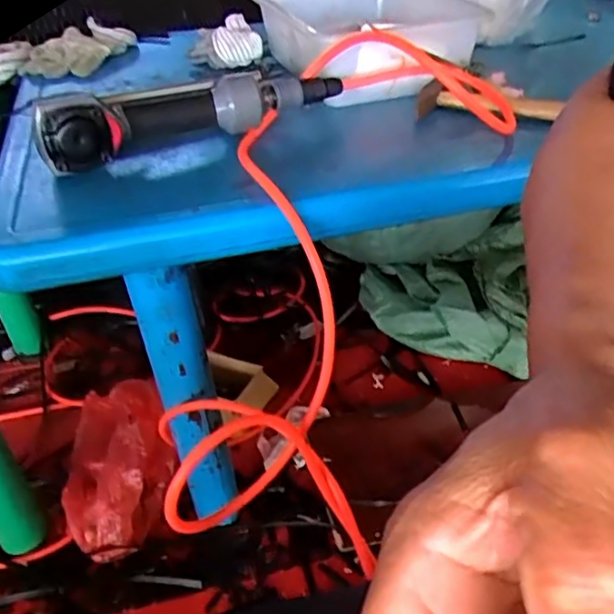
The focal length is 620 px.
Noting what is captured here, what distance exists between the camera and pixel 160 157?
58.8 centimetres

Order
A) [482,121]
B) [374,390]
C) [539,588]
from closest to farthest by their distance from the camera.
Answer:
[539,588] < [482,121] < [374,390]

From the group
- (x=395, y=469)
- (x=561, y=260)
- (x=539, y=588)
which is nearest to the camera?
(x=539, y=588)

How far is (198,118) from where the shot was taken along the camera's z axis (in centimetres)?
59.7

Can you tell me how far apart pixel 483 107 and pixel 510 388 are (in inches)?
22.38

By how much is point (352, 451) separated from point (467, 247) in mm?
444

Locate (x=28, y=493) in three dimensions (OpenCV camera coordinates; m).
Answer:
(-0.348, 0.233, 0.781)

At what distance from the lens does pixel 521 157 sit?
0.547 meters

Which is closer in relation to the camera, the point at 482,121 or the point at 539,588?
the point at 539,588

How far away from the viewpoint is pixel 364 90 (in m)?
0.659

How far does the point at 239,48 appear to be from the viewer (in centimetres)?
81.6

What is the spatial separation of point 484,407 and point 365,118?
54.8cm

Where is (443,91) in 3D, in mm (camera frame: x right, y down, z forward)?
(142, -225, 651)

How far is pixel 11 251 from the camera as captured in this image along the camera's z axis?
46.4cm

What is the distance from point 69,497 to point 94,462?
6.5 cm

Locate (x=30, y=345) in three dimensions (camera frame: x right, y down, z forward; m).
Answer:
(-0.521, 0.073, 1.176)

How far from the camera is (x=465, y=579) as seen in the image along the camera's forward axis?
0.153 metres

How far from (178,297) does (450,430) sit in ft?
1.812

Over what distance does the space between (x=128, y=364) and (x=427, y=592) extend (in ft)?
3.584

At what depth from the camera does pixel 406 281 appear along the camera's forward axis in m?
1.180

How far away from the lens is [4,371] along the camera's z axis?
1145 millimetres

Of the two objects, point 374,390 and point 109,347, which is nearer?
point 374,390

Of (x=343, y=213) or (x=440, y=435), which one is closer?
(x=343, y=213)
